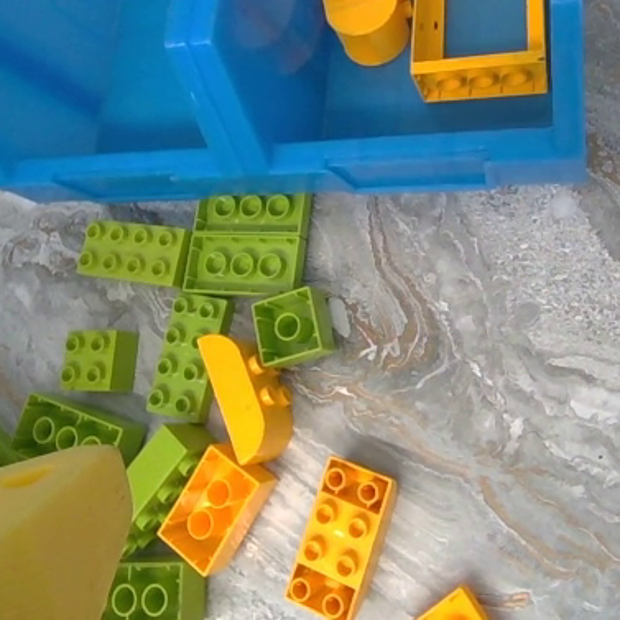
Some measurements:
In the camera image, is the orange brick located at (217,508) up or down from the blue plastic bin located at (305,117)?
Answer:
down
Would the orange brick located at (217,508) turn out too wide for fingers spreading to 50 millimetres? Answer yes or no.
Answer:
No
